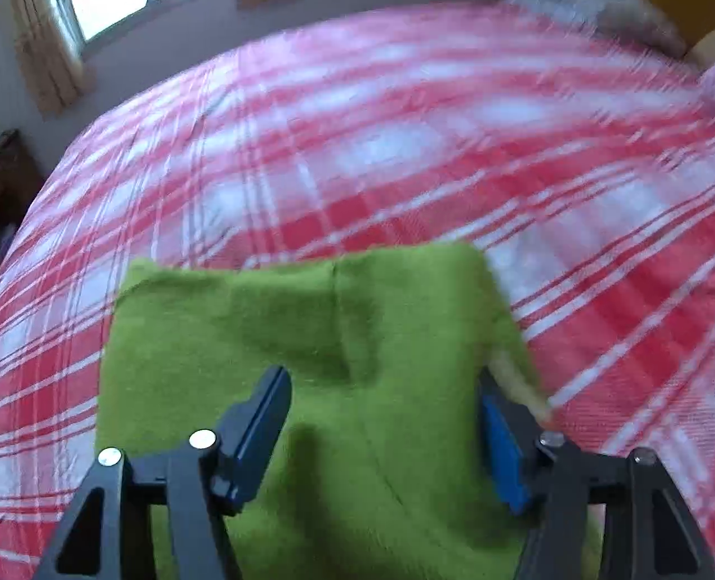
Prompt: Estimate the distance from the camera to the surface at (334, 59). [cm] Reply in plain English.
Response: The surface at (334, 59) sits 53.0 centimeters from the camera.

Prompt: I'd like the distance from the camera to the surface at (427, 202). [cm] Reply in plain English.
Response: The camera's distance to the surface at (427, 202) comes out to 24.6 centimeters.

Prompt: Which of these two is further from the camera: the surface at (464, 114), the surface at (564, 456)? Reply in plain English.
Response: Of the surface at (464, 114) and the surface at (564, 456), the more remote from the camera is the surface at (464, 114).

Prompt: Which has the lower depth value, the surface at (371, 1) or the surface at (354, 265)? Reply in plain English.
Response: Comparing the surface at (371, 1) and the surface at (354, 265), the smaller distance from the camera belongs to the surface at (354, 265).

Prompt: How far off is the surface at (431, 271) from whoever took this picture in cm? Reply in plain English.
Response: The depth of the surface at (431, 271) is 16.0 centimeters.

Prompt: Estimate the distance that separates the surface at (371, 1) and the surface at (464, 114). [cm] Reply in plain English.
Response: The estimated distance from the surface at (464, 114) to the surface at (371, 1) is 175.4 centimeters.

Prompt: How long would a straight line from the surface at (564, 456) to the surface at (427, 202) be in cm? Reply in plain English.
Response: Taking depth into account, the surface at (564, 456) and the surface at (427, 202) are 21.1 centimeters apart.

